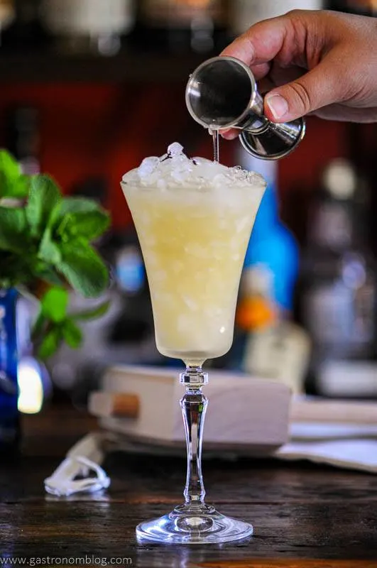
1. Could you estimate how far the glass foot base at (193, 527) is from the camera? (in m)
0.752m
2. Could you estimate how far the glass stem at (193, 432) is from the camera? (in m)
0.773m
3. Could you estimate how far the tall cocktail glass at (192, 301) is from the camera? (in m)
0.771m
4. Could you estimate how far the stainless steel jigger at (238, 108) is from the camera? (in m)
0.775m
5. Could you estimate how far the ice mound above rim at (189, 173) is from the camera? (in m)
0.744m
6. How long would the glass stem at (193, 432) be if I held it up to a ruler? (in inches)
2.8in
